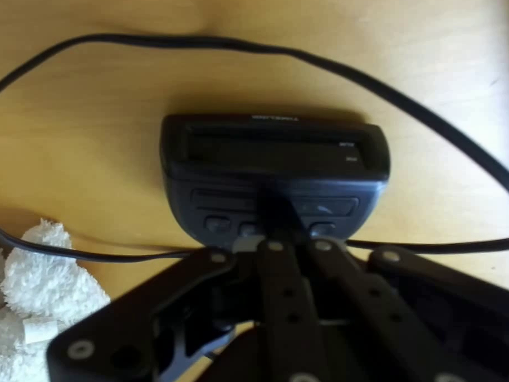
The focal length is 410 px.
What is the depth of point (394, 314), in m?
0.089
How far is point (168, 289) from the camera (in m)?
0.104
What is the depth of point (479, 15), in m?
0.164
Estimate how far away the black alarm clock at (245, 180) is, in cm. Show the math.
Actual size: about 9.2 cm
Opposite edges: (164, 180), (388, 180)
Apparent size = 388 - 164 = 224 px
Distance from the camera = focal length * actual size / apparent size = 410 * 9.2 / 224 = 16.8 cm
